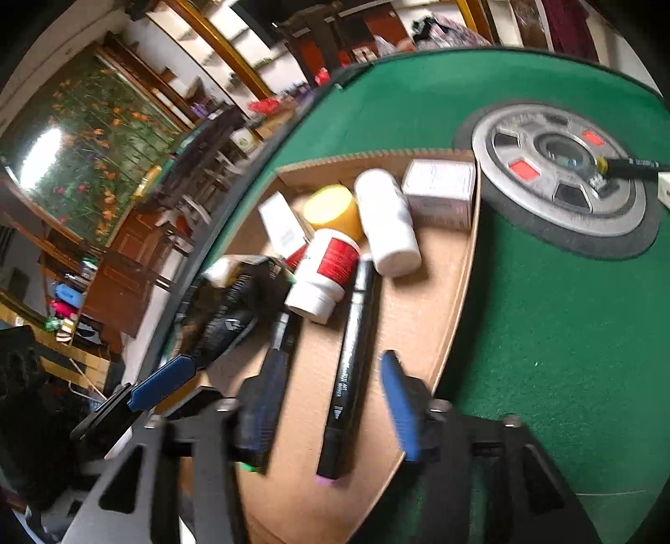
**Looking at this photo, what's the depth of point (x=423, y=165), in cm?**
about 15.5 cm

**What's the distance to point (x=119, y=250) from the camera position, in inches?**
about 74.5 in

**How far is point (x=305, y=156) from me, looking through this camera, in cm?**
about 31.5 cm

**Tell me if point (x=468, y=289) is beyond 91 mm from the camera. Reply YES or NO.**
YES

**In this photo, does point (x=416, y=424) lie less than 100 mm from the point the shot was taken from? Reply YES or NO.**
YES

